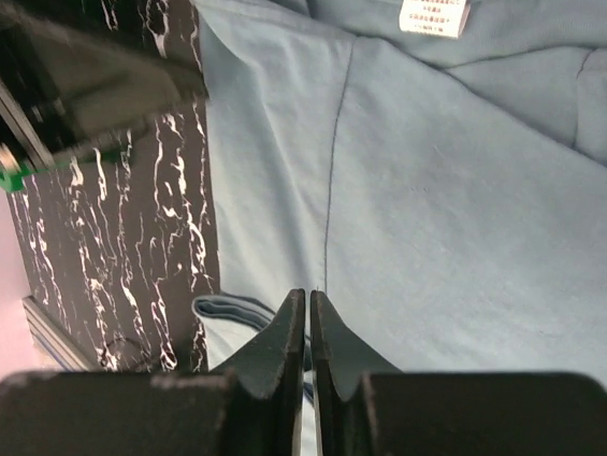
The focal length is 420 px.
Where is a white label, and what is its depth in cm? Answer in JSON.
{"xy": [434, 9], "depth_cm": 15.9}
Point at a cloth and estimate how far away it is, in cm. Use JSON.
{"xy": [453, 186], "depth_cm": 18.6}
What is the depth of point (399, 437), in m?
0.031
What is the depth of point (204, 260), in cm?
33.0
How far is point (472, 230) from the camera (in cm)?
18.7
